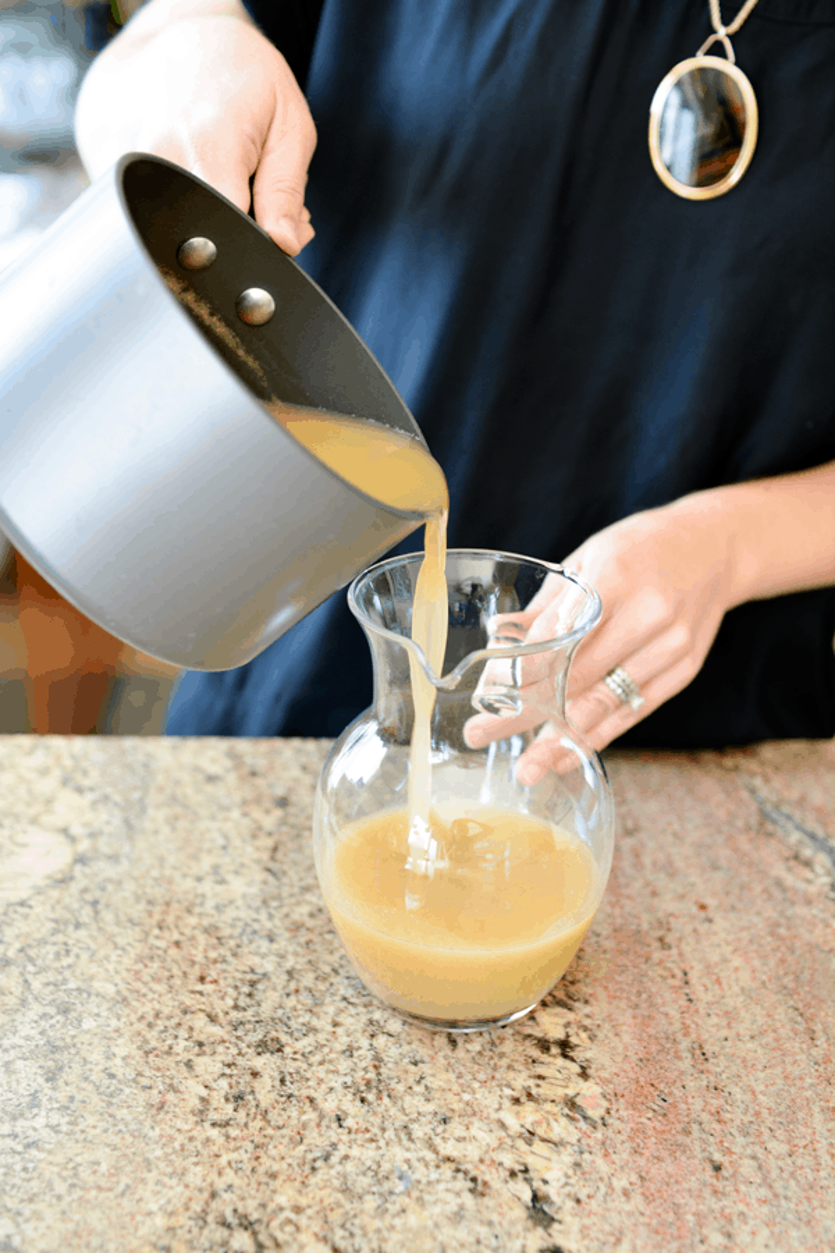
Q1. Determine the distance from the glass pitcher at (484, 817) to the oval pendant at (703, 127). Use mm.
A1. 292 mm

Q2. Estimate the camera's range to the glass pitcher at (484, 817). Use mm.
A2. 545 mm

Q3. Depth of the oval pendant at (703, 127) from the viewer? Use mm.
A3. 631 mm

